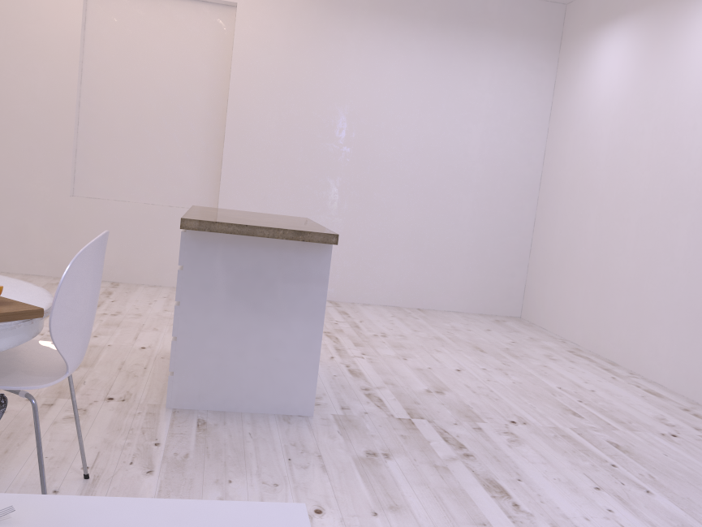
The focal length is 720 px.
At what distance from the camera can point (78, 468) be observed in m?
2.42

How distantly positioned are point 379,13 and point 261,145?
1.55 metres

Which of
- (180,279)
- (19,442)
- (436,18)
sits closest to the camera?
(19,442)

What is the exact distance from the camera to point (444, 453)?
298cm

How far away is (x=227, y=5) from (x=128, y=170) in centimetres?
166

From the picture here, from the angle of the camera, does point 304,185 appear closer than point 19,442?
No

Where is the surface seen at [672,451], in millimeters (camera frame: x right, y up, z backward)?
(1507, -879, -3363)

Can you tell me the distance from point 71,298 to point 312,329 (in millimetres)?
1452

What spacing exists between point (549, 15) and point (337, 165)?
239cm

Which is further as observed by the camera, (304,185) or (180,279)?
(304,185)

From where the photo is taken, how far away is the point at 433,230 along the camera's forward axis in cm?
668

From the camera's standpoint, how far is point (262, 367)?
319 centimetres

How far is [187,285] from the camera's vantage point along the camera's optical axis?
3085 millimetres

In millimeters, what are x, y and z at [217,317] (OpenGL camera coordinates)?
(-582, -237, -3125)

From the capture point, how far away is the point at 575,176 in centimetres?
614

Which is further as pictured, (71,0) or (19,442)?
(71,0)

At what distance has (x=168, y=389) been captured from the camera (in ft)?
10.3

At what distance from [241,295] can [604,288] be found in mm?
3393

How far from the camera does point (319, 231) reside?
312 centimetres

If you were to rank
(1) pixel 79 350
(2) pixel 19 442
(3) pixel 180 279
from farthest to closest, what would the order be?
(3) pixel 180 279
(2) pixel 19 442
(1) pixel 79 350

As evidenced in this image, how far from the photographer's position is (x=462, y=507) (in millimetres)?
2467

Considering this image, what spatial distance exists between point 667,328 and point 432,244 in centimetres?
245

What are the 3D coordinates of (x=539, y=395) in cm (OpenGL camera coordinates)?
(108, -75, -410)
